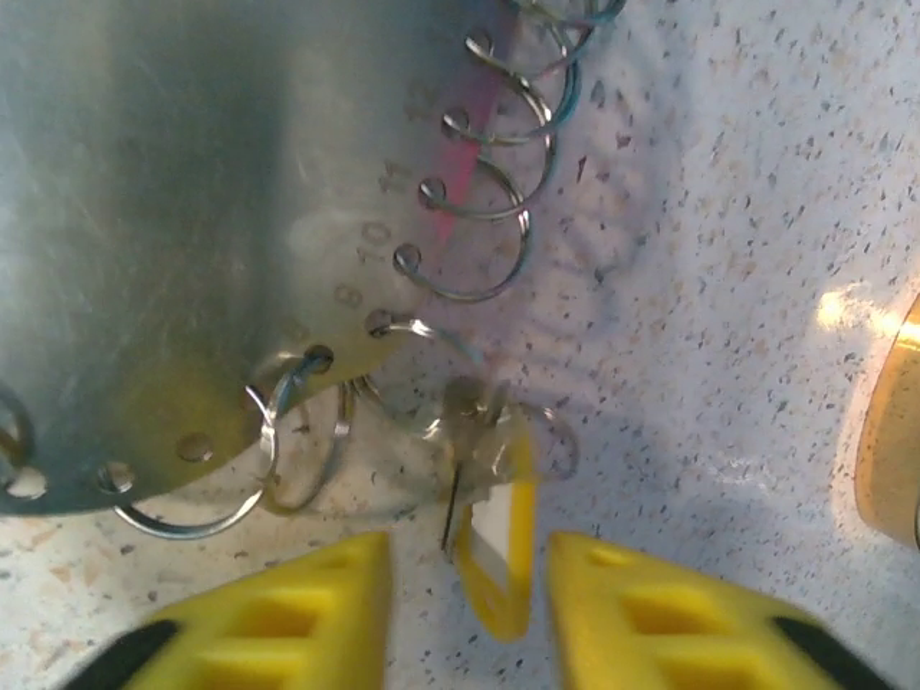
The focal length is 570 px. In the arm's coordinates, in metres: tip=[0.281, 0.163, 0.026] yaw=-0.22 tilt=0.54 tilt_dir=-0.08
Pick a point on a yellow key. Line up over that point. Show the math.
Yellow key: at (496, 552)
Spot straight below the gripper: (427, 509)
Gap right in the image ≈ 0.006 m
Gap up in the image ≈ -0.003 m
Image right, in the arm's axes = (cos(yaw), sin(yaw)) = (cos(-0.22), sin(-0.22)) = (0.976, -0.218)
Image up, in the arm's axes = (-sin(yaw), cos(yaw)) = (0.218, 0.976)
Move = gap right * image right + gap up * image up = 0.006 * (0.976, -0.218) + (-0.003) * (0.218, 0.976) = (0.005, -0.004) m
Target = tip + move = (0.281, 0.163) + (0.005, -0.004) = (0.286, 0.159) m
Length of the move = sqrt(0.005^2 + (-0.004)^2) = 0.006 m
Lined up before the move (within 0.02 m)? 0.006 < 0.02, so yes
